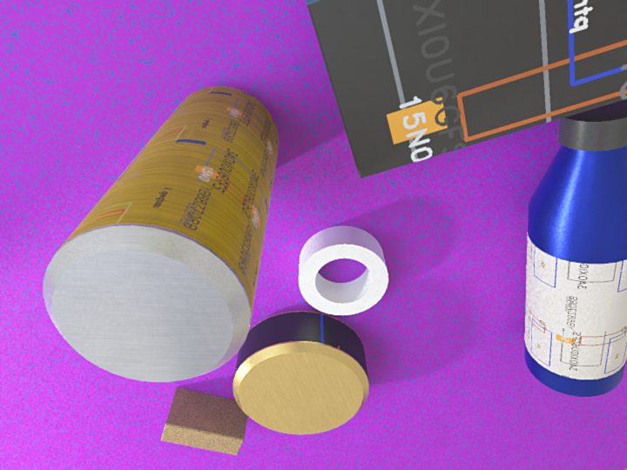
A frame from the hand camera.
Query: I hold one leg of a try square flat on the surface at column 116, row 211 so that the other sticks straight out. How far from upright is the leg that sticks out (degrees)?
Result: About 90°.
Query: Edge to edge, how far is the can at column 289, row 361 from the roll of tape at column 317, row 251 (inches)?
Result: About 0.5 inches.
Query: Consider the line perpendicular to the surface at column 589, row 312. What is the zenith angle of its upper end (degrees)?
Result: About 16°.
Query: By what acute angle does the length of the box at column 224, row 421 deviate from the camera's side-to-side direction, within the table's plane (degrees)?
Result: About 20°.
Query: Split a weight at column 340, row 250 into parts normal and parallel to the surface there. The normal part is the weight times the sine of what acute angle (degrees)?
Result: About 90°.
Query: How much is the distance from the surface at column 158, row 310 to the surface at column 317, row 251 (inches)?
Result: About 5.4 inches.
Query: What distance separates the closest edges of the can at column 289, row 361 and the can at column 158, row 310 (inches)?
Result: About 3.5 inches.
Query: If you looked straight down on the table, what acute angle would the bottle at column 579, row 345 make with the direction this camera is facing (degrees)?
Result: About 12°.
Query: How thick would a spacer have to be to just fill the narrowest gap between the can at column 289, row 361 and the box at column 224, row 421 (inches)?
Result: About 0.9 inches.
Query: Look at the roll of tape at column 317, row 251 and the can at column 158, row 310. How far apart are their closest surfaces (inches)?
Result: About 1.8 inches.
